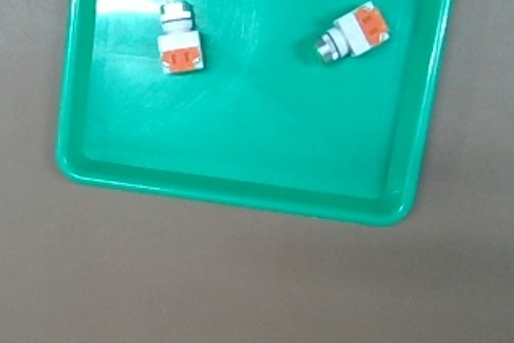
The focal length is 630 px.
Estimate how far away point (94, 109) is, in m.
0.614
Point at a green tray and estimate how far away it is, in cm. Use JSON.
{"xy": [270, 128], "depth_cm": 60.1}
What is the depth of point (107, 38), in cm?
60.1
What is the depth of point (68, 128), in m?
0.603
